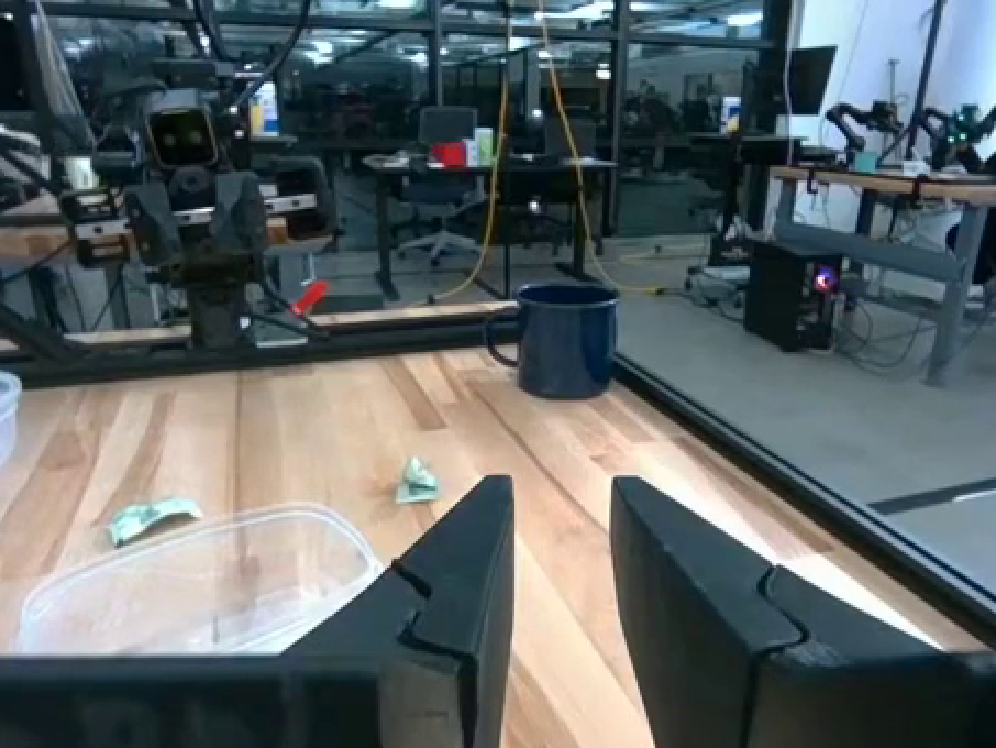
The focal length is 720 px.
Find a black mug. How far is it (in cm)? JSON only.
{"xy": [566, 317], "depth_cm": 63.0}
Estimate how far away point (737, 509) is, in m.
0.47
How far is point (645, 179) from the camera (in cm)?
472.5
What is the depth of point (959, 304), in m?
2.80
